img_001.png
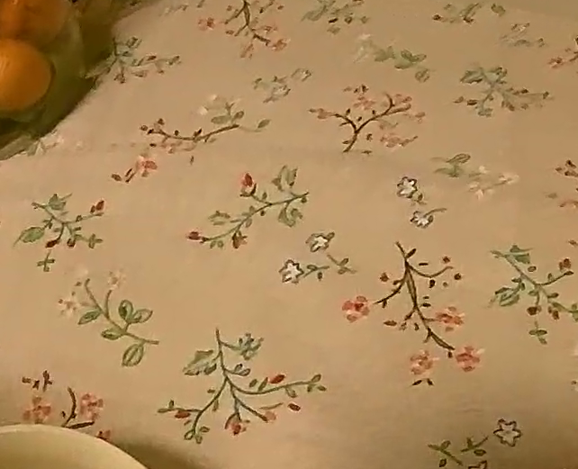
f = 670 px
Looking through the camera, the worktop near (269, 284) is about 10.1 in away.
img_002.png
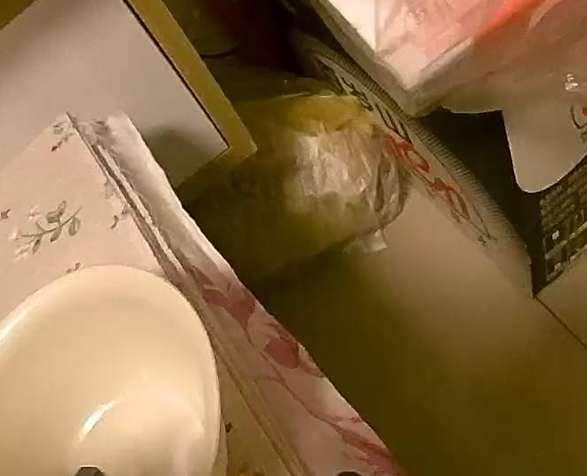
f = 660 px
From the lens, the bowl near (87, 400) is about 7.1 in away.
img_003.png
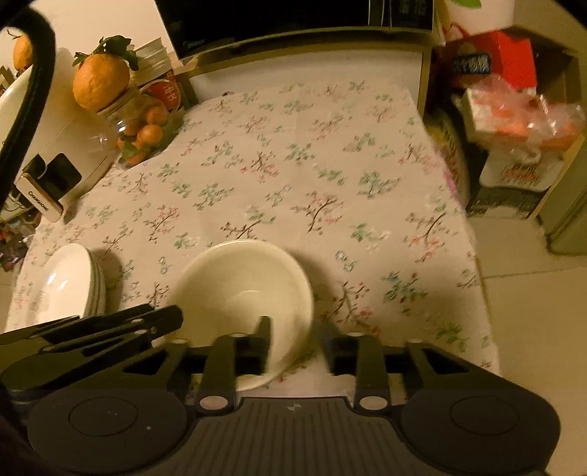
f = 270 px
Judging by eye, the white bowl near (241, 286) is 8.1 in from the camera.
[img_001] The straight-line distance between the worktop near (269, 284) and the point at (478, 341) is 3.2 in.
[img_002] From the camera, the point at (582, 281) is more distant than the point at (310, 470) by 13.0 in.
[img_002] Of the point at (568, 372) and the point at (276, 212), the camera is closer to the point at (568, 372).
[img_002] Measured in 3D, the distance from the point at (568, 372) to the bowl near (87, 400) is 16.1 in.
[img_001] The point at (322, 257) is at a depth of 10.4 in.
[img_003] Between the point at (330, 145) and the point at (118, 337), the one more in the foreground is the point at (118, 337).
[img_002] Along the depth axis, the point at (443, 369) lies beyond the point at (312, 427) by 12.6 in.
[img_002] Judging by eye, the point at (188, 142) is 16.5 in from the camera.
